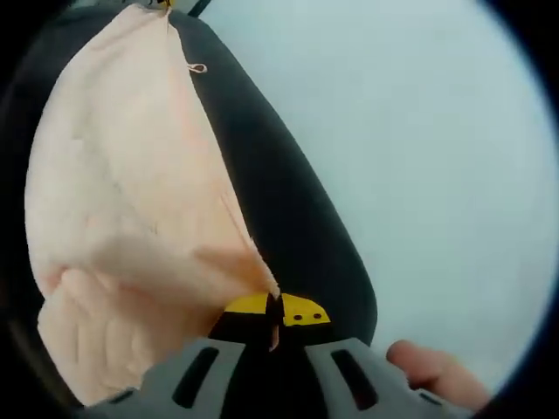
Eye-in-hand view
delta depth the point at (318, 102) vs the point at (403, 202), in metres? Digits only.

0.042

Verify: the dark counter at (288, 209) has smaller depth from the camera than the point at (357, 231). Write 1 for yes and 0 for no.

1

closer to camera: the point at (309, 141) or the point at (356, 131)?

point at (356, 131)

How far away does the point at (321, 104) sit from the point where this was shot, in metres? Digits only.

0.302

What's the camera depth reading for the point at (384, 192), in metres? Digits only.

0.279

